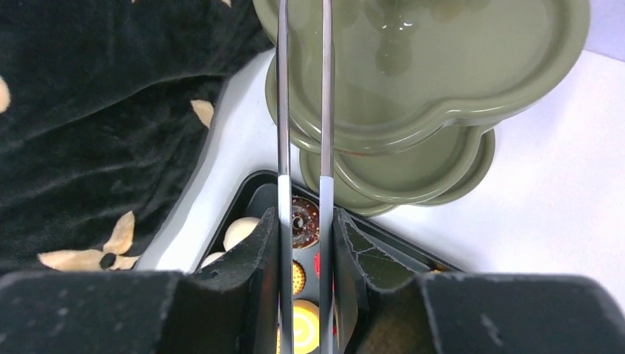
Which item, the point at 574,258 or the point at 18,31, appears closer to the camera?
the point at 18,31

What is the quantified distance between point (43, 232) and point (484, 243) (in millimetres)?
502

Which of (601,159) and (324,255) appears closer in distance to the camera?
(324,255)

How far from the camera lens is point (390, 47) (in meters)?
0.202

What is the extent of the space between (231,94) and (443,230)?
36.4 cm

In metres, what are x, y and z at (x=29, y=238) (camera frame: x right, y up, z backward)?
(-0.293, -0.063, -0.329)

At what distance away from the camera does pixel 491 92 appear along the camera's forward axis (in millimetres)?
184

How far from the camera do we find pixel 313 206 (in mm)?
420

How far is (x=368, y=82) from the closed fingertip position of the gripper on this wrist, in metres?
0.100

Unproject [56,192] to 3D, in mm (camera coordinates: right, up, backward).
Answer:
(-271, -15, -336)

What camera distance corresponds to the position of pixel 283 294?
0.122m

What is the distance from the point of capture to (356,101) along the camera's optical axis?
0.658 ft

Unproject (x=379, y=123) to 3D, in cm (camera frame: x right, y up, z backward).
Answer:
(4.2, 3.3, -19.5)

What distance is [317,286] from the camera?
1.392 feet

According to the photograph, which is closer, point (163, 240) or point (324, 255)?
point (324, 255)

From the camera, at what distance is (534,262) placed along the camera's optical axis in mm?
378

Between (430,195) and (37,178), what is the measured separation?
38.8 cm

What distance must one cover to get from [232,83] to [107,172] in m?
0.223

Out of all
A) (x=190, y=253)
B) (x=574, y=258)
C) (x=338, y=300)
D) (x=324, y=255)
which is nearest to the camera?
(x=338, y=300)

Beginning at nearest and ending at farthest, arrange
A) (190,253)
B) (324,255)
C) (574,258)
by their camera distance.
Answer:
(324,255)
(574,258)
(190,253)

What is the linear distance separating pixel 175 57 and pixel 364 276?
0.374m

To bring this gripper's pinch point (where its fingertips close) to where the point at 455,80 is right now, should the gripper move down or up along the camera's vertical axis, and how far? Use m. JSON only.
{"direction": "up", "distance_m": 0.076}

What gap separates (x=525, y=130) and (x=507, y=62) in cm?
26.6

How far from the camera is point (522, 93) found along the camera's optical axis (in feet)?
0.578

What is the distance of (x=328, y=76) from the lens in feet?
0.452

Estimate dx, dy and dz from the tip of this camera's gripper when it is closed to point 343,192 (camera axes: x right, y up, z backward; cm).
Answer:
(4.6, -0.2, -28.1)

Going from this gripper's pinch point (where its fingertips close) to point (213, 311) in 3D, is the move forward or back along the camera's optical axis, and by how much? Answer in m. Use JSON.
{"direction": "back", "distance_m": 0.102}
